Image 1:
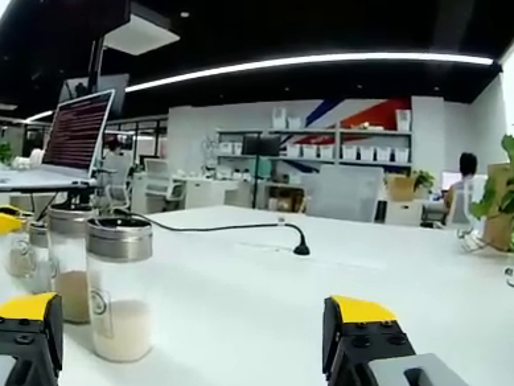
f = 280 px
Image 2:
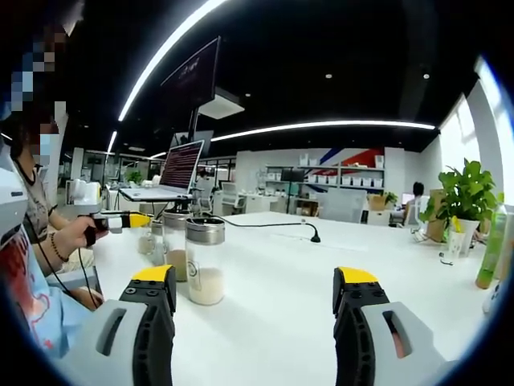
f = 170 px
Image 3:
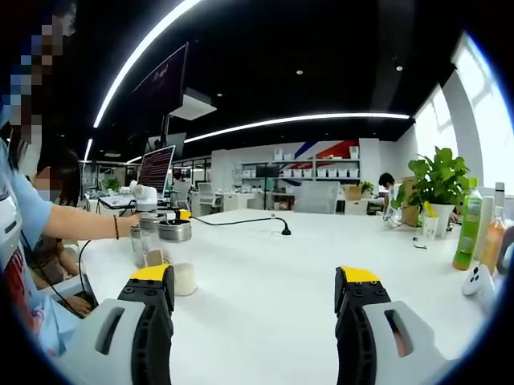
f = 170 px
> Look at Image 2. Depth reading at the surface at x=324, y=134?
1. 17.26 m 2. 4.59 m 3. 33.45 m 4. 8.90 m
2
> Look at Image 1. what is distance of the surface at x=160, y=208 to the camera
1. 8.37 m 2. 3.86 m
2
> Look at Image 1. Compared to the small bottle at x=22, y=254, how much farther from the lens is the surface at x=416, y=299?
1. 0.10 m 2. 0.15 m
1
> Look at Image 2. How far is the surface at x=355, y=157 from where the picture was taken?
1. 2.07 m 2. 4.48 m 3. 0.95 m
2
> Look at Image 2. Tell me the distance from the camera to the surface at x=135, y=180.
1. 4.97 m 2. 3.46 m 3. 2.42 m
3
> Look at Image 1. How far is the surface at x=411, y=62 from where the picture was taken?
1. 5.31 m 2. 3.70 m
2
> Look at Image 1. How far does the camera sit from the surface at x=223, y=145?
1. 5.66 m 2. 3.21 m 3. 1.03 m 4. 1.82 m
1
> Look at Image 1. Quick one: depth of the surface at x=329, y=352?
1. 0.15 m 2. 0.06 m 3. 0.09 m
3
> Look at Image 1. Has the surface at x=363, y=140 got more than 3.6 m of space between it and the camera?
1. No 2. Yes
2
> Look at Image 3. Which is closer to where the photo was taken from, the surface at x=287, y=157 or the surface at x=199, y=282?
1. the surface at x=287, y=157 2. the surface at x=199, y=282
2
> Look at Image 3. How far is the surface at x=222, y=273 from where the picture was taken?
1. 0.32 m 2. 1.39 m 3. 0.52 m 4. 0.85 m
1
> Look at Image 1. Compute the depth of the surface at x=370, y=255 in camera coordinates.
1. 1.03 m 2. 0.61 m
2
